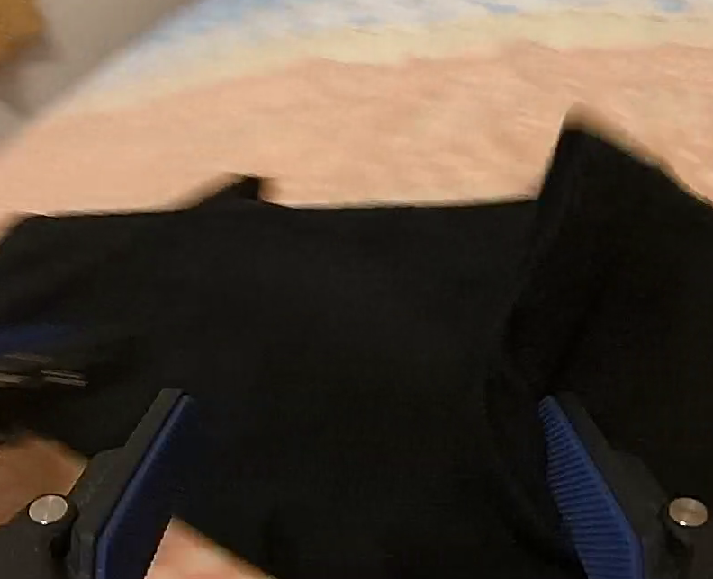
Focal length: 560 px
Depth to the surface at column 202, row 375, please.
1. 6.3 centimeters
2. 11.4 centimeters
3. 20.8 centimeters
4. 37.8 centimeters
3. 20.8 centimeters
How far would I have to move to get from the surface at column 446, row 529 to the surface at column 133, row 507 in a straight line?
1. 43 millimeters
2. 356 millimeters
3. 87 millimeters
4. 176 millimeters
3. 87 millimeters
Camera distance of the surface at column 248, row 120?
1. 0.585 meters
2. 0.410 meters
2. 0.410 meters
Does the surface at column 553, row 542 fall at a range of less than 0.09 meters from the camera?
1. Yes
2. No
2. No
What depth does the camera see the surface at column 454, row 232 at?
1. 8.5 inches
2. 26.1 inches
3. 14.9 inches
1. 8.5 inches
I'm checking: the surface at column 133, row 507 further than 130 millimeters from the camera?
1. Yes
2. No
2. No
